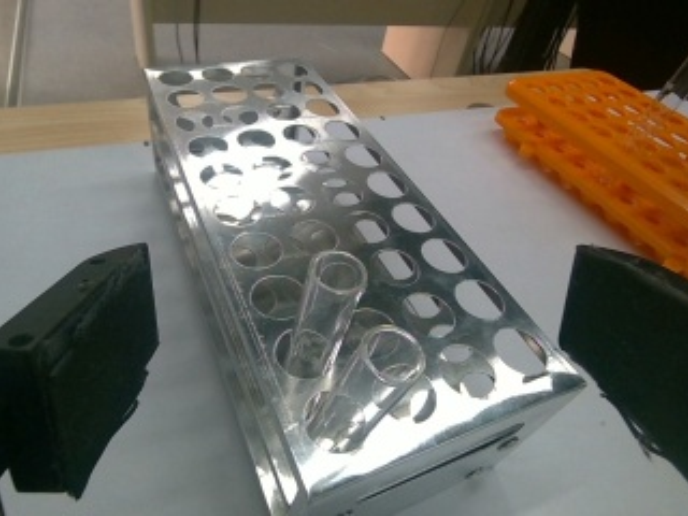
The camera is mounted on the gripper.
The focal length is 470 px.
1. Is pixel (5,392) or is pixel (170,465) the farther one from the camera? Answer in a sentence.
Pixel (170,465) is more distant.
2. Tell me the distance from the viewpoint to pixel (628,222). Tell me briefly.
Around 33.5 cm.
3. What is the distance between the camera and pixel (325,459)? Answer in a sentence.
The camera is 12.5 cm from pixel (325,459).
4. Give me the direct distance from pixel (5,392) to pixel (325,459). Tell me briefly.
Roughly 8.6 cm in a straight line.
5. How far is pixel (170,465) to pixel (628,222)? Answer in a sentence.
I get 32.5 cm.
